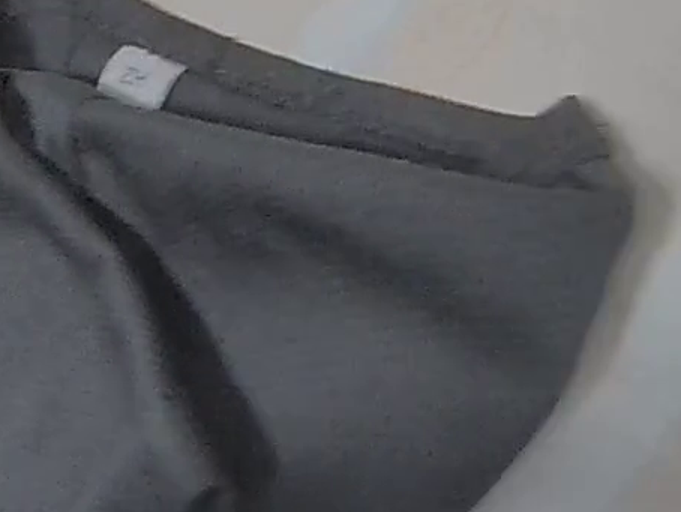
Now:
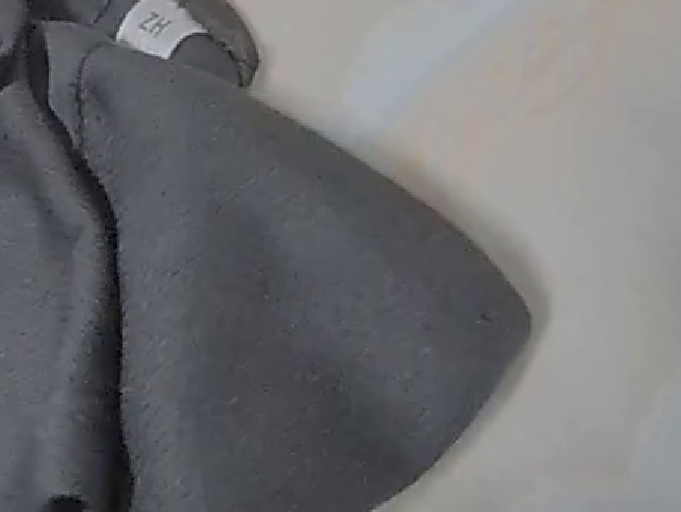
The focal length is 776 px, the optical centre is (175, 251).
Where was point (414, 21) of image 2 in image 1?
out of view
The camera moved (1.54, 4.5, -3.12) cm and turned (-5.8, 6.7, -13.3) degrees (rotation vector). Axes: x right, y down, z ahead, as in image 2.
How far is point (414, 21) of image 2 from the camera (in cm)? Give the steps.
In image 1: out of view, so can't triangulate
Depth by eye ≈ 12.8 cm
